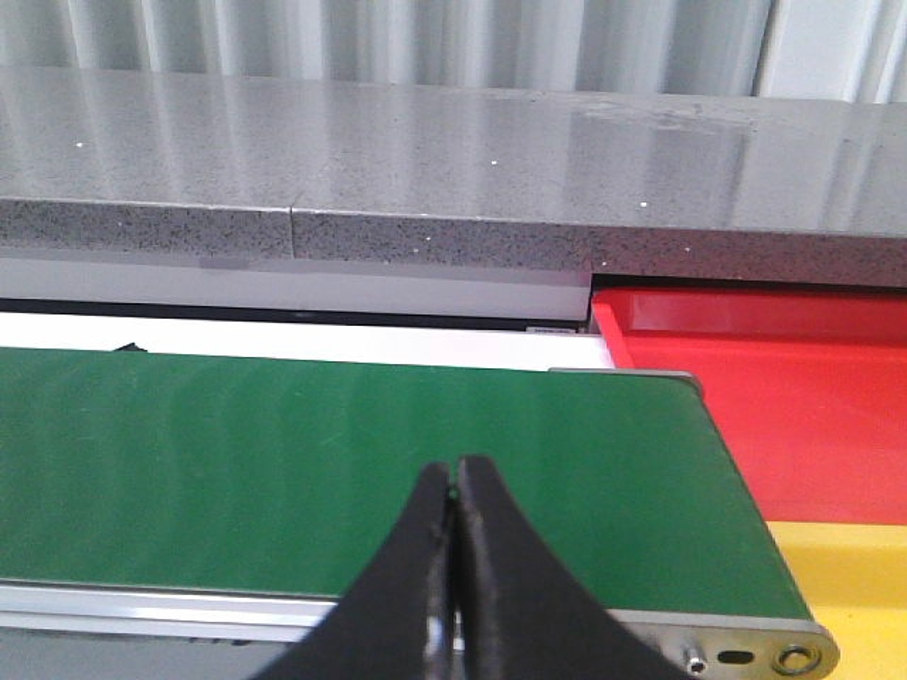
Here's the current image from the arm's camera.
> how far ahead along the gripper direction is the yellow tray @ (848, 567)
about 16.0 cm
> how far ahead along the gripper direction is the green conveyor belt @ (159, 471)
about 14.7 cm
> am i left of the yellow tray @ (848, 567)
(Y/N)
Y
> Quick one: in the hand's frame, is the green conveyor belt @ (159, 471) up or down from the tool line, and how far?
8.5 cm down
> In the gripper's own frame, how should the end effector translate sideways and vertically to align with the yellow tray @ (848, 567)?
17.4 cm right, then 14.2 cm down
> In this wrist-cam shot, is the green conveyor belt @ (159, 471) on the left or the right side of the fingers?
left
